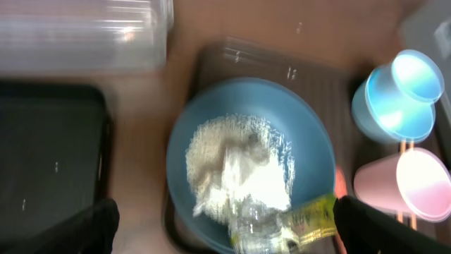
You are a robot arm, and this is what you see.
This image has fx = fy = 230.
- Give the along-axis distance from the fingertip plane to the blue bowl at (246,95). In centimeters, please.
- Something like 25cm.
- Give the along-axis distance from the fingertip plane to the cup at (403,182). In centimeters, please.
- Something like 14cm.
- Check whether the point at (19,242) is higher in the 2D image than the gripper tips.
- No.
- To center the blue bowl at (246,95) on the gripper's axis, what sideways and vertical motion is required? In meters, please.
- Shift 0.03m to the right and 0.03m down.
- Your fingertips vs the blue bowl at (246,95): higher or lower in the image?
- In the image, the fingertips appear lower than the blue bowl at (246,95).
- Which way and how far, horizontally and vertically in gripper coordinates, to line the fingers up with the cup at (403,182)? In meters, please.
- It's 0.20m to the right and 0.10m down.
